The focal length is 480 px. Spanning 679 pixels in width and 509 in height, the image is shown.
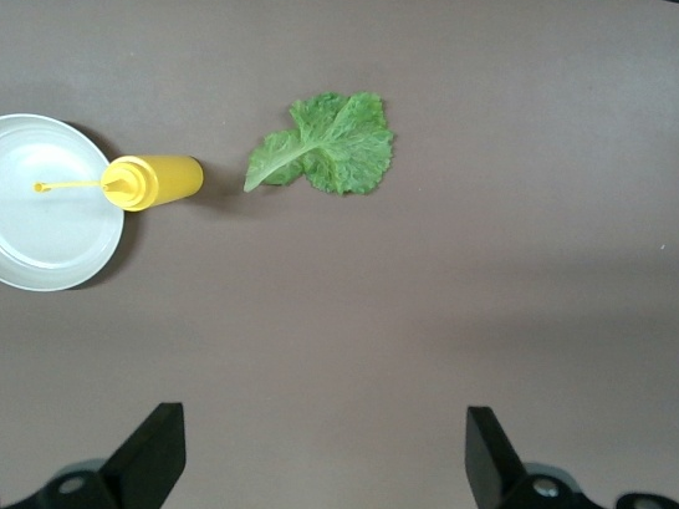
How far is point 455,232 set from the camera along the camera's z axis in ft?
1.82

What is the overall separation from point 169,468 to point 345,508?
558 millimetres

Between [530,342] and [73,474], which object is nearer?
[73,474]

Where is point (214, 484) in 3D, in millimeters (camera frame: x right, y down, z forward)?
(-160, 296, 631)

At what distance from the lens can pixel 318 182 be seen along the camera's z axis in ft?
1.79

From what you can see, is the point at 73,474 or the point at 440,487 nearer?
the point at 73,474

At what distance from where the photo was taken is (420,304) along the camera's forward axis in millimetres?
573

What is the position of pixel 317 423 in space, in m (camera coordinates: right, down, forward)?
(-0.027, 0.211, 0.608)

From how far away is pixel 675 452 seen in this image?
596mm

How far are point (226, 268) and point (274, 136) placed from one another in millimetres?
165

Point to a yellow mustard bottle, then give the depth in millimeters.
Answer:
(153,182), 424 millimeters

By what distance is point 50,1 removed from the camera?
0.53 meters

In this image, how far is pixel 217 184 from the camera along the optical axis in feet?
1.83

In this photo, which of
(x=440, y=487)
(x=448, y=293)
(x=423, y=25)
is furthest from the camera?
(x=440, y=487)

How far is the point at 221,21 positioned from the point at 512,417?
1.899ft

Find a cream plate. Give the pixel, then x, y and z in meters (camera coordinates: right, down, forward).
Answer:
(11, 215), at (-0.379, -0.045, 0.569)

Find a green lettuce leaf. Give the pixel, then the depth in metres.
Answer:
[323,144], 0.519 metres

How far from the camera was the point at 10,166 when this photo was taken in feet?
1.83

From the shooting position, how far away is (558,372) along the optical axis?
582 millimetres

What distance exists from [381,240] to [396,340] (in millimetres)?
123
